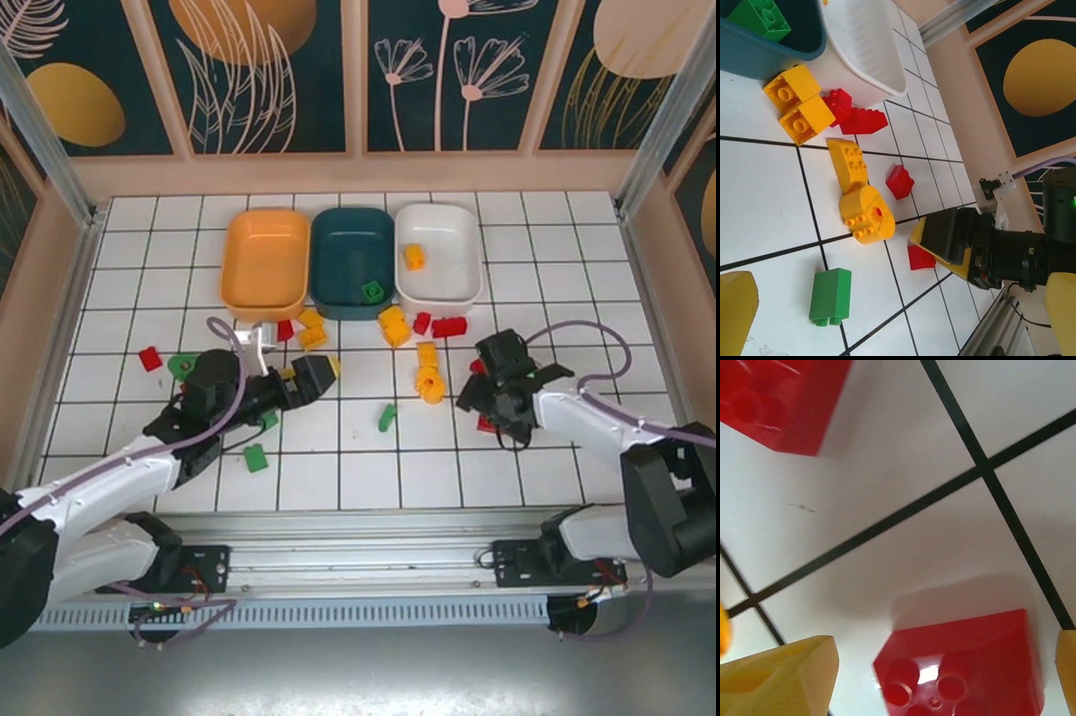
Operator: Sideways distance, fingertips to the red brick located at (x=961, y=664) (centimetres)?
Robot: right 0.5
